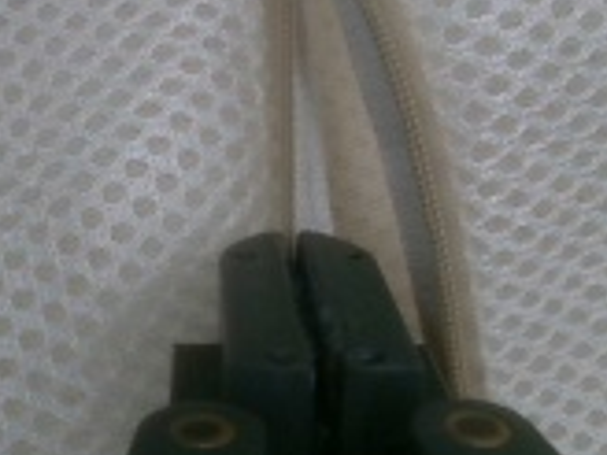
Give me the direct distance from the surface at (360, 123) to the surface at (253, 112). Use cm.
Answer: 1.4 centimeters.
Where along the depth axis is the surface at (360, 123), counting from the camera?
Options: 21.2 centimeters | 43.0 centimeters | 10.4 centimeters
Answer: 10.4 centimeters
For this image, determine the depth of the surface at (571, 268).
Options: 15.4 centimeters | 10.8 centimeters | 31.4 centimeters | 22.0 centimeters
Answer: 10.8 centimeters
